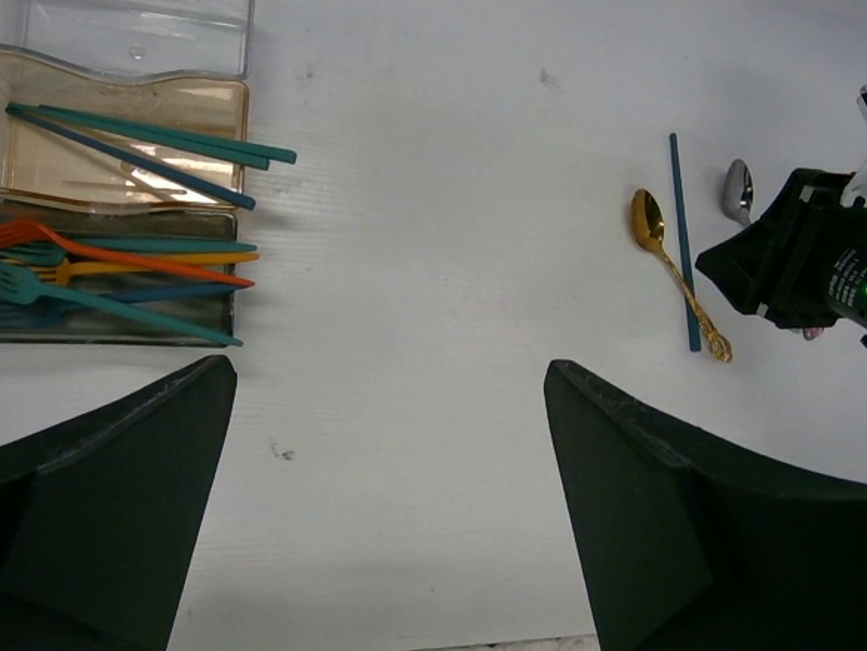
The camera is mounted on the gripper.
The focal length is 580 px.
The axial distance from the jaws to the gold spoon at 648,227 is 0.258 meters.
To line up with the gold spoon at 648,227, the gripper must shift right.
